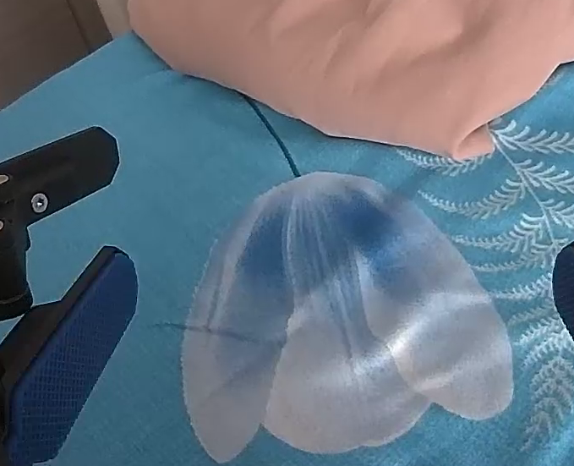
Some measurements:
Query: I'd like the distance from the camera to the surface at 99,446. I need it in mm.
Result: The surface at 99,446 sits 195 mm from the camera.
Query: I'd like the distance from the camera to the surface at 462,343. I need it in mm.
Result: The surface at 462,343 sits 181 mm from the camera.
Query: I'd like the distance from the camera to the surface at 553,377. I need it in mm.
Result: The surface at 553,377 sits 162 mm from the camera.
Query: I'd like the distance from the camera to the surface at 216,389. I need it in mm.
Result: The surface at 216,389 sits 199 mm from the camera.
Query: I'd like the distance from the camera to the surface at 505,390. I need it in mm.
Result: The surface at 505,390 sits 165 mm from the camera.
